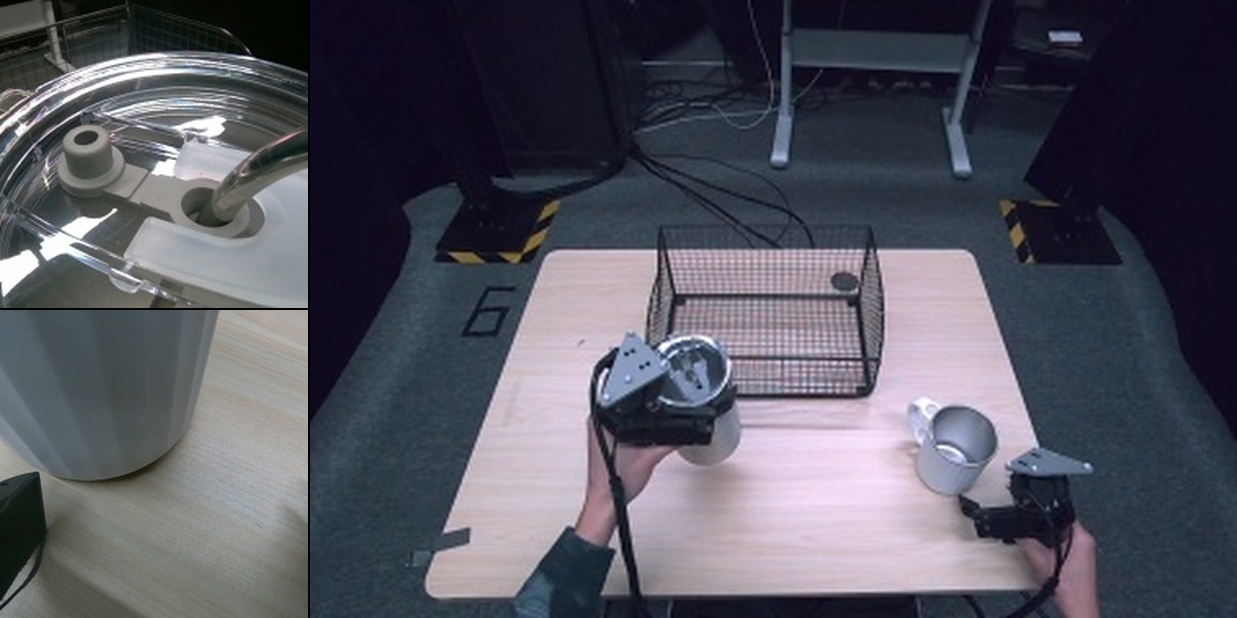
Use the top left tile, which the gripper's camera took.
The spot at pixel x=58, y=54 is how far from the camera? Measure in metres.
2.05 m
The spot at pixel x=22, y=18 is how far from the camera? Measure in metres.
1.94 m
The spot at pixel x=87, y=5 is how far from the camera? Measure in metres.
2.28 m
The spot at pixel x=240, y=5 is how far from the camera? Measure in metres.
1.19 m
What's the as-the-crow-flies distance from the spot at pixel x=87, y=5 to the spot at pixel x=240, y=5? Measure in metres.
1.40 m
